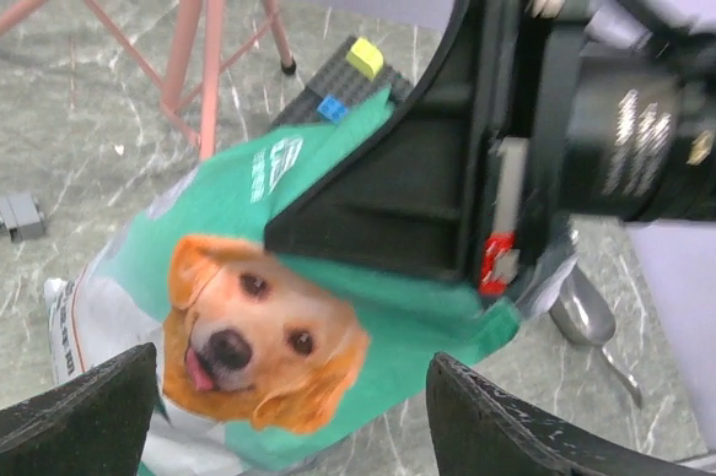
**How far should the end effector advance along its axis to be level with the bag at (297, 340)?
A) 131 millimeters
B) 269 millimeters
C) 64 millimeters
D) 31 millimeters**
C

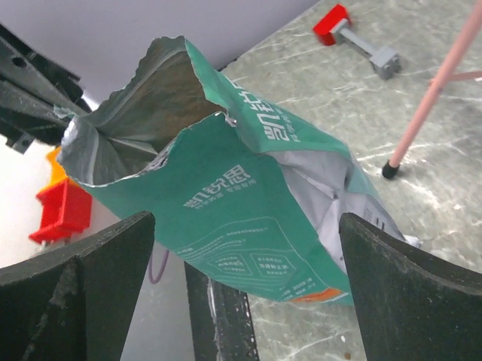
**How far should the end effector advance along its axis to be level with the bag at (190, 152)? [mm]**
28 millimeters

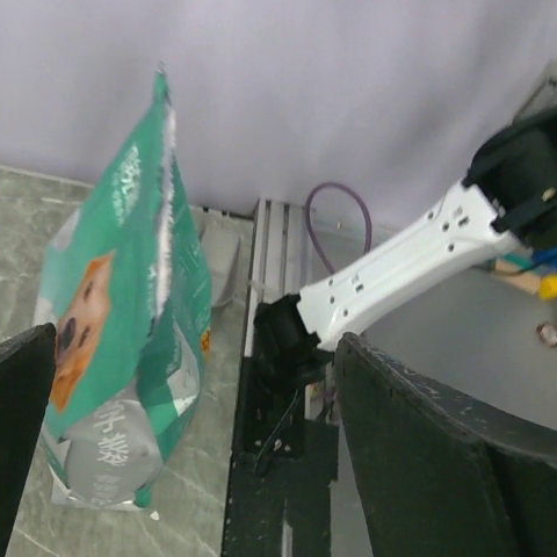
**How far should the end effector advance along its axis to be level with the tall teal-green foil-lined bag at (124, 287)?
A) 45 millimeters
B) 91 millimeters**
B

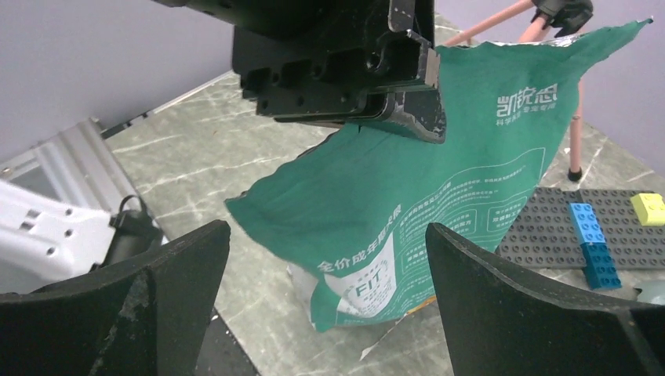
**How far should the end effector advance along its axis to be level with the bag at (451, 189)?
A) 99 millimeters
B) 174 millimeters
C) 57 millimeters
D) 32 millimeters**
C

